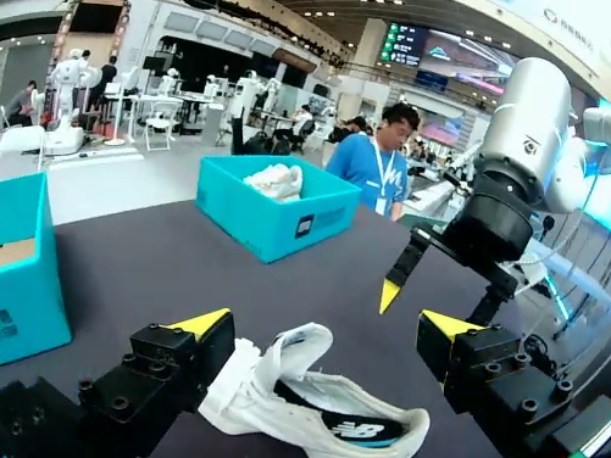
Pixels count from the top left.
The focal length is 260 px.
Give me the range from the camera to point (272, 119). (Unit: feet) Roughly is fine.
18
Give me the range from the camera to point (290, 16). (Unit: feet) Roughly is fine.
19
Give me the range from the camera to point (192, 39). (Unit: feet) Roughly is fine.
15
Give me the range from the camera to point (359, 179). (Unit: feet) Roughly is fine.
5
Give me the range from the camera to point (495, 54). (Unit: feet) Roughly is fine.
14
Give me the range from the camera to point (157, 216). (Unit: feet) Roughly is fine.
2
